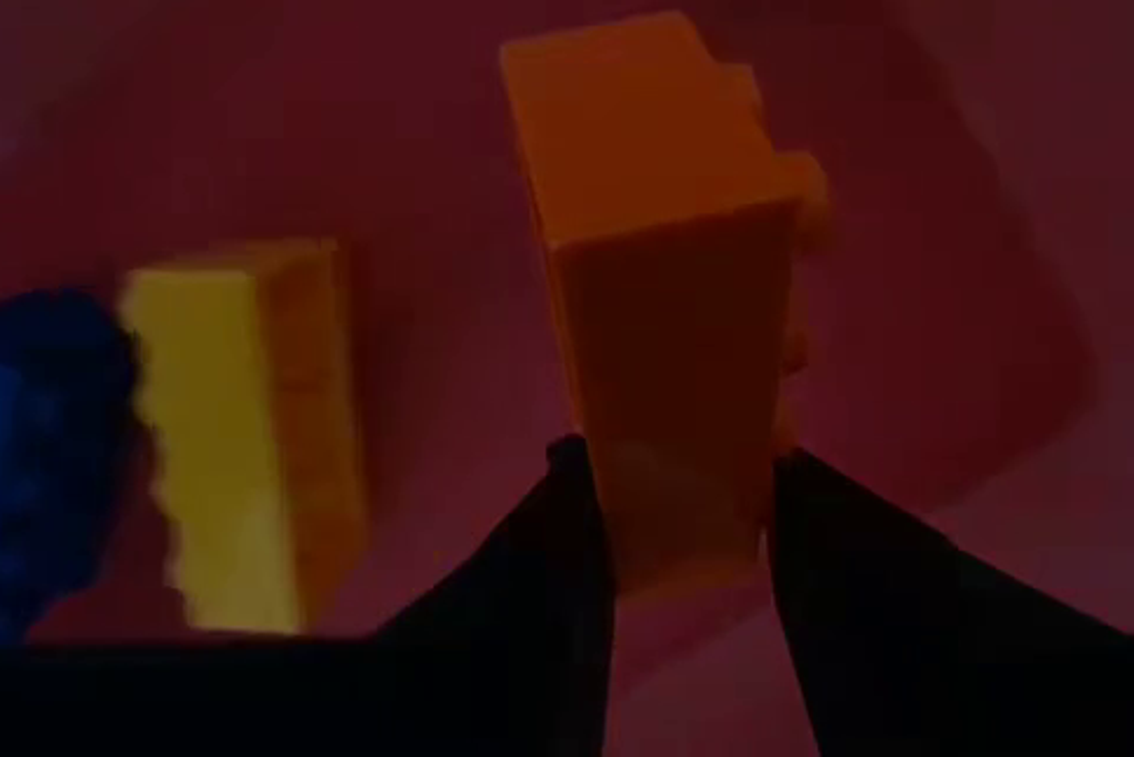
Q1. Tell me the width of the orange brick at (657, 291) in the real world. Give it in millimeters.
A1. 20 mm

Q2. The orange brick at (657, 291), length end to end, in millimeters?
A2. 66 mm

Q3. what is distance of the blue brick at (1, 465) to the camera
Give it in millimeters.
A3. 123 mm

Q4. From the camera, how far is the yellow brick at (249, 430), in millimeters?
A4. 122 mm

